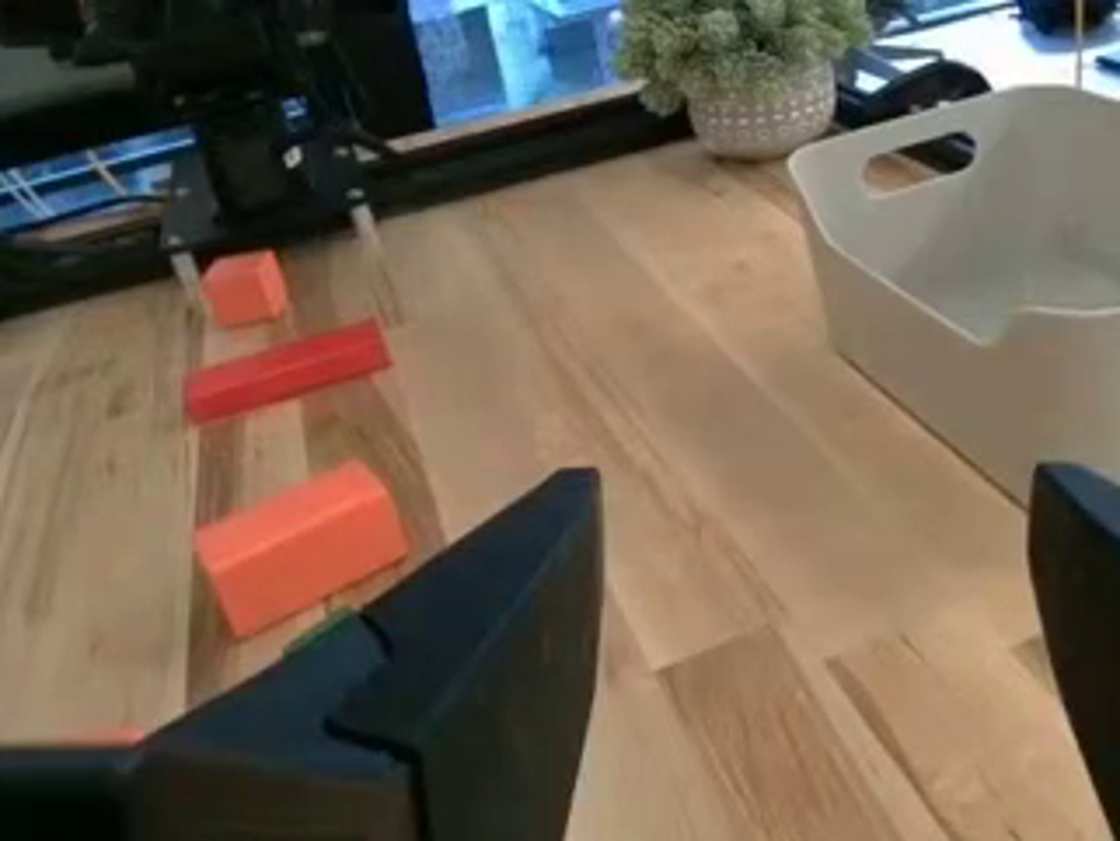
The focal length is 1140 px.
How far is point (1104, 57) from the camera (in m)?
3.791
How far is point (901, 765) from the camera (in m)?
0.289
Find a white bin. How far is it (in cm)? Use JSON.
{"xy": [1062, 336], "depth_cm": 32.0}
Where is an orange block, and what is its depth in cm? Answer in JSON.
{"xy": [319, 539], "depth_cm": 37.3}
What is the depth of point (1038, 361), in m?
0.331
